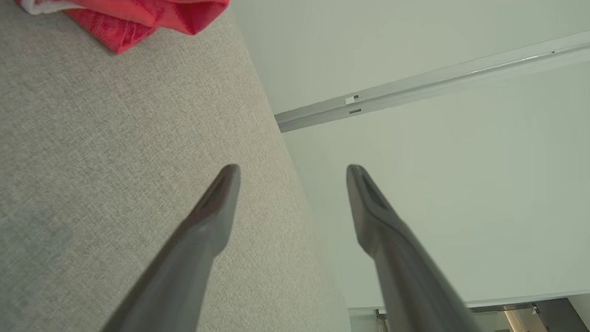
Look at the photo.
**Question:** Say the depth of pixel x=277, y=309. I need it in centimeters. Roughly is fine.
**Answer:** Roughly 30 centimeters from the viewpoint.

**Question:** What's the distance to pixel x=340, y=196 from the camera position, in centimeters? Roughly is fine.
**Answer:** Roughly 93 centimeters from the viewpoint.

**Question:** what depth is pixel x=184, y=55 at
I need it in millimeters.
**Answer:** It's roughly 225 millimeters from the lens.

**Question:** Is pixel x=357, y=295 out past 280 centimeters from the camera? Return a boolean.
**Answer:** false

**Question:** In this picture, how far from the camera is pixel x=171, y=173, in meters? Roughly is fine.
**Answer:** Somewhere near 0.19 meters.

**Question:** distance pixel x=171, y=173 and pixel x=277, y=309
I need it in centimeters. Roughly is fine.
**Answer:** The distance is about 20 centimeters.

